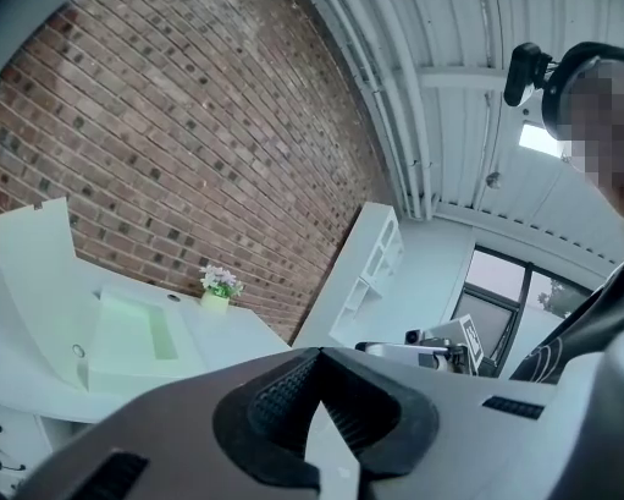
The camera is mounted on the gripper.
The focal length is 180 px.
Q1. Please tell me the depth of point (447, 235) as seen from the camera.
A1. 2.232 metres

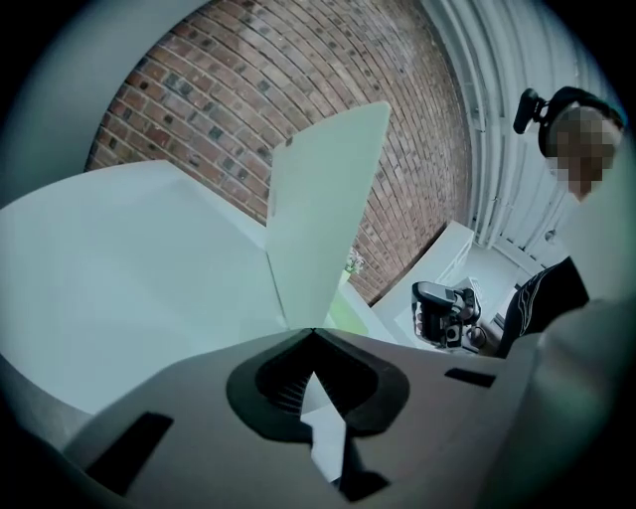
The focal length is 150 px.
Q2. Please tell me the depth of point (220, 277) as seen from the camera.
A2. 0.219 metres

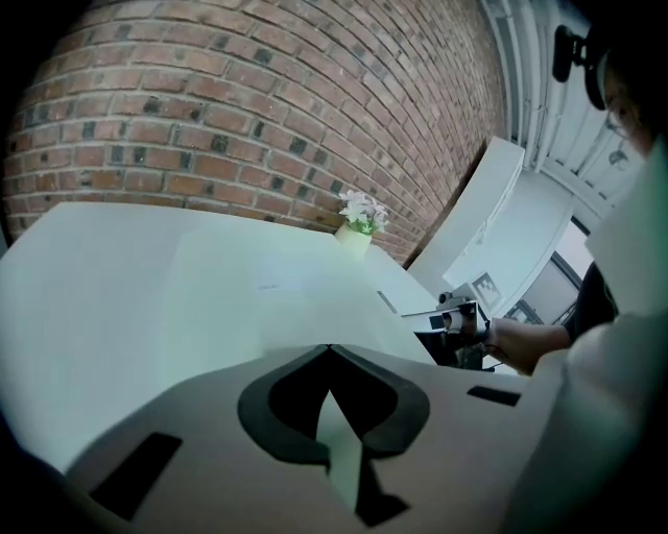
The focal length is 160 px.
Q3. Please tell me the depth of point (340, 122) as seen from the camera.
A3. 0.362 metres

